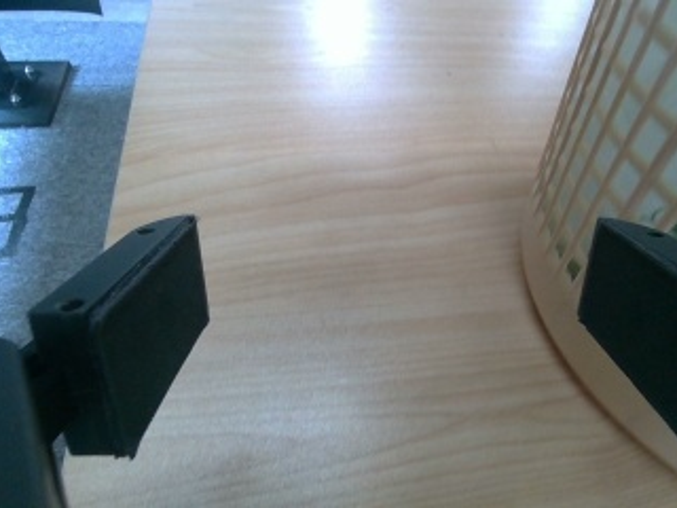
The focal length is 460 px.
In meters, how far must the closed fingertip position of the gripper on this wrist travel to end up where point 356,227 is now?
0.09

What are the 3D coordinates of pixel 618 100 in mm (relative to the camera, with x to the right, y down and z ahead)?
(82, -45, 128)

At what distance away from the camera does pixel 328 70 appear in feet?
0.92

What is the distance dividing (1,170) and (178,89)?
3.609 feet

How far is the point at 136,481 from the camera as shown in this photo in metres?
0.14

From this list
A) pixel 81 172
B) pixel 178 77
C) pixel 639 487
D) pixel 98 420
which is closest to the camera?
pixel 98 420

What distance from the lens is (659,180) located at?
109 millimetres

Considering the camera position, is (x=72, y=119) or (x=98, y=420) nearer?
(x=98, y=420)

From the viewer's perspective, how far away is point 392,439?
14.5 centimetres

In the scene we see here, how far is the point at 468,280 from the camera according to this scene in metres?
0.19

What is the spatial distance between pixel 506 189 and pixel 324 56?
0.482 feet

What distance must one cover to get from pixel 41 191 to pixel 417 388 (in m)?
1.17

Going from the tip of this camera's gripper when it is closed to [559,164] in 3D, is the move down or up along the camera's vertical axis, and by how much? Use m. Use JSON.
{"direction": "up", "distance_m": 0.028}

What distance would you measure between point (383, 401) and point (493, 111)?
0.19 meters

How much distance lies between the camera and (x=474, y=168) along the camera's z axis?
0.23m

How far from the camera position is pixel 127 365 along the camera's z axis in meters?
0.07

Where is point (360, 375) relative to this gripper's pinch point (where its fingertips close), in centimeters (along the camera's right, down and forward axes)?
(-0.4, 4.6, 5.1)

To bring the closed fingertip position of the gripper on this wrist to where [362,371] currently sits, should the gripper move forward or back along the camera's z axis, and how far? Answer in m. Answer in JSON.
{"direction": "forward", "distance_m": 0.052}

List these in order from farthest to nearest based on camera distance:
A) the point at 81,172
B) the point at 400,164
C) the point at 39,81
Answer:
the point at 39,81, the point at 81,172, the point at 400,164

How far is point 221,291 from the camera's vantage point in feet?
0.58

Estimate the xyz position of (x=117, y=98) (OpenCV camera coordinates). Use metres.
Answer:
(-0.602, -0.425, 1.291)

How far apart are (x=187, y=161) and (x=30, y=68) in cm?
142.3

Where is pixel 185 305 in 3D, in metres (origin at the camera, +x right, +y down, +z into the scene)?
(-0.030, 0.010, 0.093)

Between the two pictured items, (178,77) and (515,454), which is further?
(178,77)

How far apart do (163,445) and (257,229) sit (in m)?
0.09

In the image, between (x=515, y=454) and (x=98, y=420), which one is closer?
(x=98, y=420)

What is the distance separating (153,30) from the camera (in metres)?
0.29
